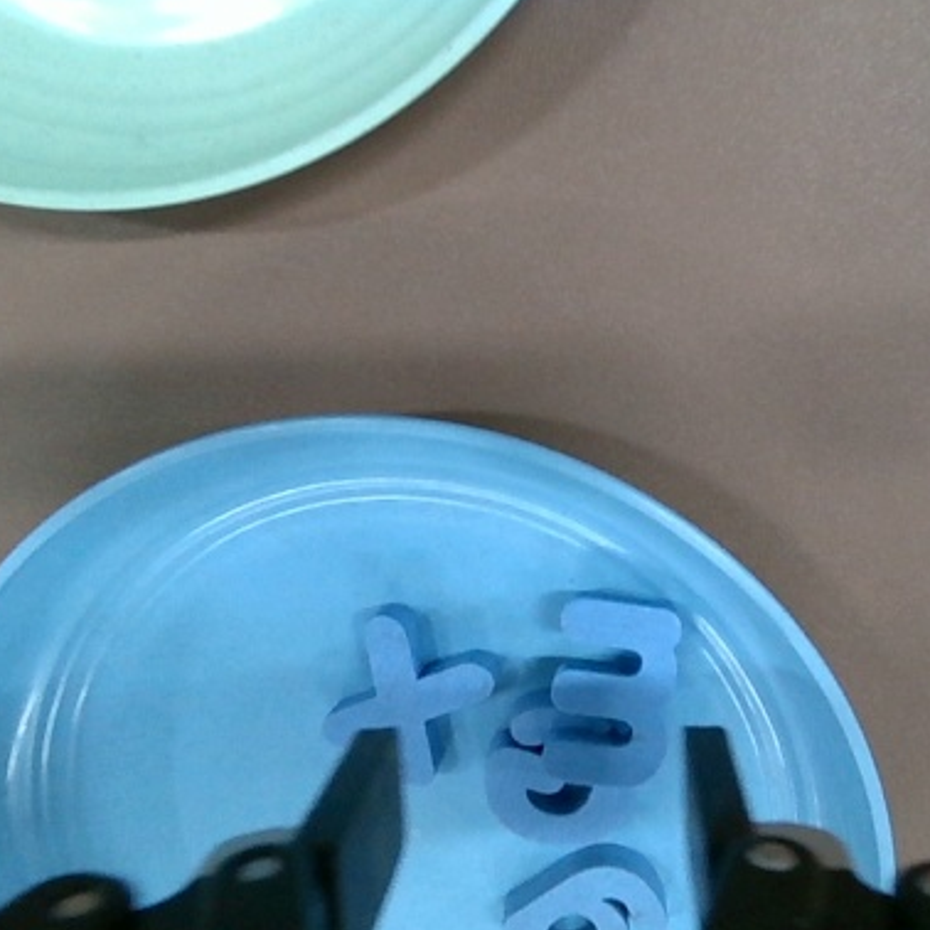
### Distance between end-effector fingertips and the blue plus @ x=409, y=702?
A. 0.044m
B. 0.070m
A. 0.044m

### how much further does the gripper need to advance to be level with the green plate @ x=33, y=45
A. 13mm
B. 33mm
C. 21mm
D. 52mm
B. 33mm

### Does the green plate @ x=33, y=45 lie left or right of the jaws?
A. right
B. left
B. left

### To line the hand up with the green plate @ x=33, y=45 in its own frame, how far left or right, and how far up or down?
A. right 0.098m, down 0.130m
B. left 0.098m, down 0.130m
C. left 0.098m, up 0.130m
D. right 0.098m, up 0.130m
C. left 0.098m, up 0.130m

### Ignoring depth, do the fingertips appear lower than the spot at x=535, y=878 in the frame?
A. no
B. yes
A. no

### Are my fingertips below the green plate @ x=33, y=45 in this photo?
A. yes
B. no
A. yes

